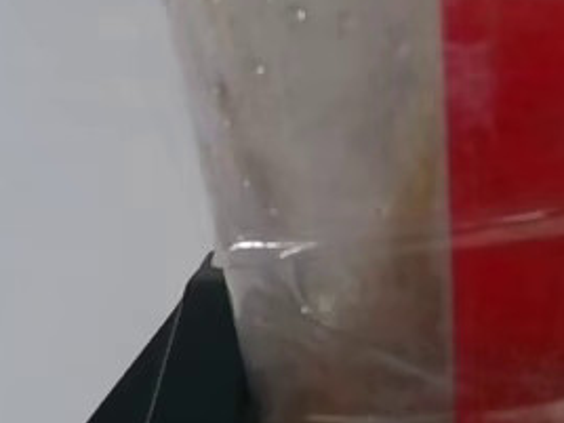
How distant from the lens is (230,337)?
0.231 ft

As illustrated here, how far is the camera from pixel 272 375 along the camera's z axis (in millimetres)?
66

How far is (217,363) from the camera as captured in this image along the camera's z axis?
2.71 inches

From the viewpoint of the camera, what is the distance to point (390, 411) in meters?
0.062

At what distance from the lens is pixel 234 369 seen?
0.068m

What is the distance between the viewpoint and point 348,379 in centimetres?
6.2
